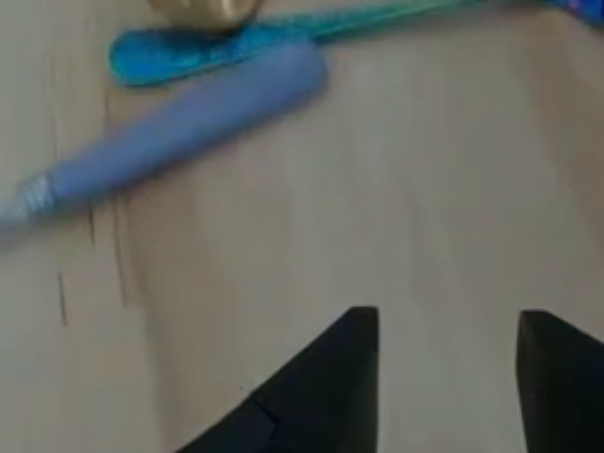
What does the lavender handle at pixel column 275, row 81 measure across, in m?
0.017m.
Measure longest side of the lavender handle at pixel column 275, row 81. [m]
0.085m.
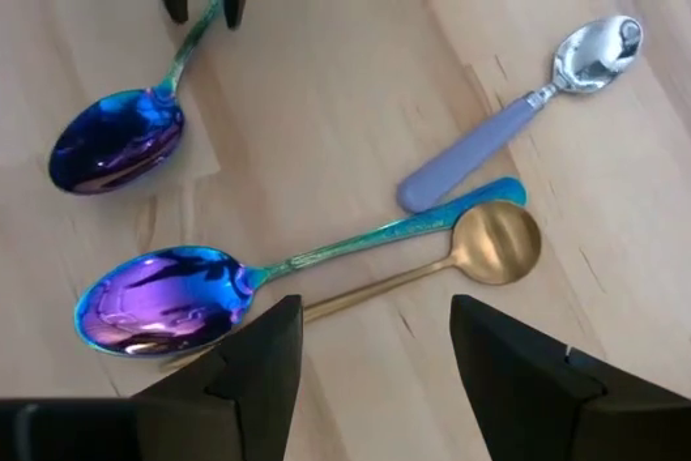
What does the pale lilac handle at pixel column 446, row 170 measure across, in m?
0.016m.
